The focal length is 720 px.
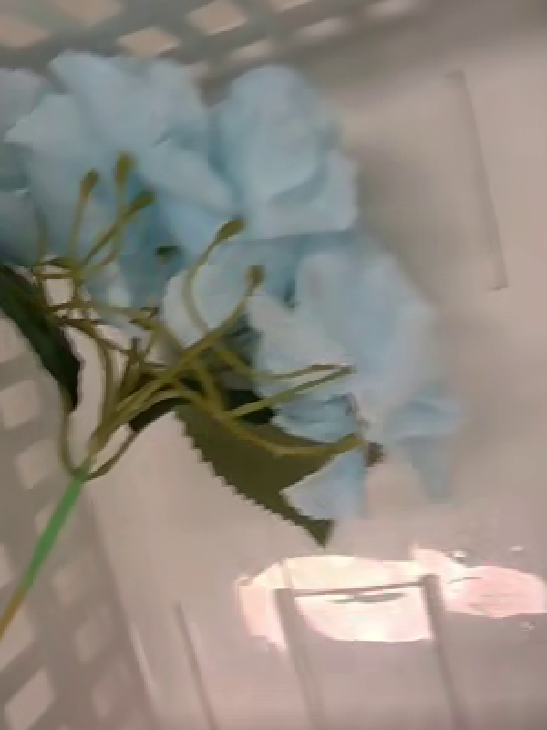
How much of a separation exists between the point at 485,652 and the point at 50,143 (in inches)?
9.48

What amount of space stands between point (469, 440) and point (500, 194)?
8.8 centimetres

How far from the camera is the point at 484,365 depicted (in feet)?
0.82

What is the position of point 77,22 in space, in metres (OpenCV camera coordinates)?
(-0.056, -0.098, 0.199)

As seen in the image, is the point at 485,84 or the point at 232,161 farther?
the point at 485,84

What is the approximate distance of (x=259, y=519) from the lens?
0.29 metres

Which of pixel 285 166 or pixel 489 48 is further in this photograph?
pixel 489 48

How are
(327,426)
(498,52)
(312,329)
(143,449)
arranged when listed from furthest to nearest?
(143,449), (498,52), (327,426), (312,329)

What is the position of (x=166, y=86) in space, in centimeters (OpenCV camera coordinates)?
(-2.7, -7.1, 17.8)

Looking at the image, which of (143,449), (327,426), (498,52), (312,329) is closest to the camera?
(312,329)

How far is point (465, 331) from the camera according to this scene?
0.814ft

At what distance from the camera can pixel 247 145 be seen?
0.18 m

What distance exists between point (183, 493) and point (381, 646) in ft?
0.33

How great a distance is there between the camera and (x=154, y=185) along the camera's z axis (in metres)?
0.18

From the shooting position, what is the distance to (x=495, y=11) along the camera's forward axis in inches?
8.59

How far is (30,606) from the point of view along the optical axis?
27.4 cm

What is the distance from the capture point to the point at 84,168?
18.8 centimetres

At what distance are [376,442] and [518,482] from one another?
0.09 m

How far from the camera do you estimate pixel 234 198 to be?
184 mm

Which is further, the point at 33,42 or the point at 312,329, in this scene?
the point at 33,42

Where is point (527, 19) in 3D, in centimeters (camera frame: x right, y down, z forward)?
(8.0, -10.9, 21.6)

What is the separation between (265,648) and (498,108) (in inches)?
9.15

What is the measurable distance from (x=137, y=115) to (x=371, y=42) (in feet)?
0.32
